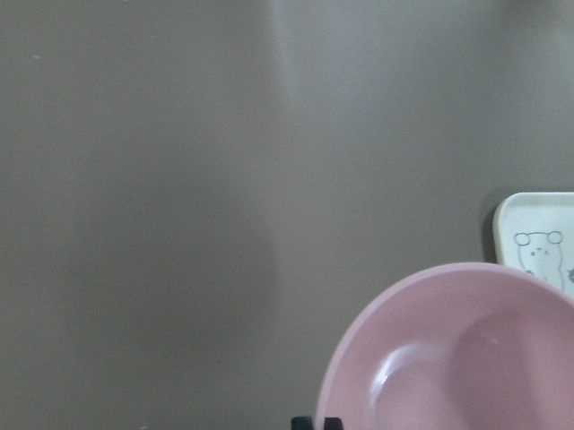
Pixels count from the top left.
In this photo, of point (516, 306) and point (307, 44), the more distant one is point (307, 44).
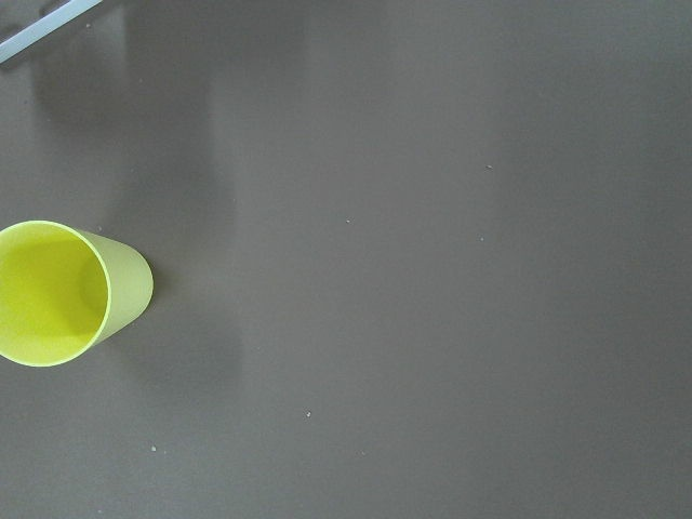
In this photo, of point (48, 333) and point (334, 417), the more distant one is point (334, 417).
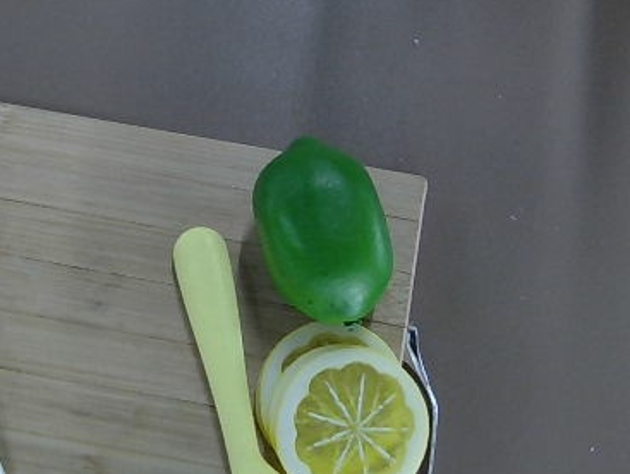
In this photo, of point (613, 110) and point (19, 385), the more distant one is point (613, 110).
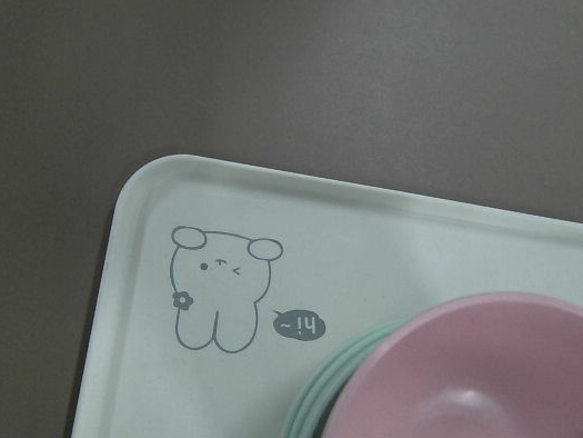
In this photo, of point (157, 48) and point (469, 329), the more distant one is point (157, 48).
